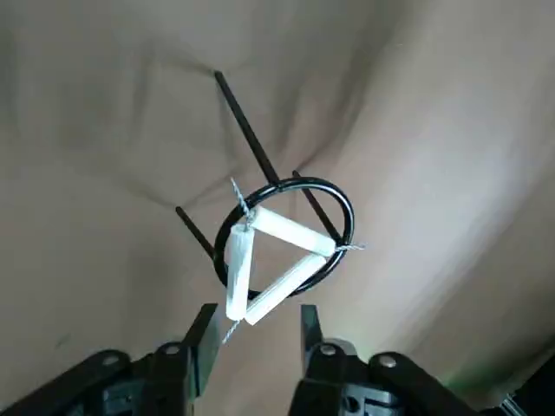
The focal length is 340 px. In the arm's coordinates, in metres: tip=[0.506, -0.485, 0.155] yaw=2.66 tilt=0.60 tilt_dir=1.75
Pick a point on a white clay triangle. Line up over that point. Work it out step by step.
White clay triangle: at (290, 289)
Spot straight below the gripper: (249, 294)
Offset right in the image ≈ 0.024 m
Offset up in the image ≈ -0.010 m
Image right, in the arm's axes = (cos(yaw), sin(yaw)) = (cos(2.66), sin(2.66)) = (-0.886, 0.463)
Image up, in the arm's axes = (-sin(yaw), cos(yaw)) = (-0.463, -0.886)
Move = offset right * image right + offset up * image up = 0.024 * (-0.886, 0.463) + (-0.010) * (-0.463, -0.886) = (-0.017, 0.020) m
Goal = tip + move = (0.506, -0.485) + (-0.017, 0.020) = (0.489, -0.465) m
Distance to move = sqrt((-0.017)^2 + 0.020^2) = 0.026 m
Lined up before the move (within 0.02 m)? 0.026 >= 0.02, so no
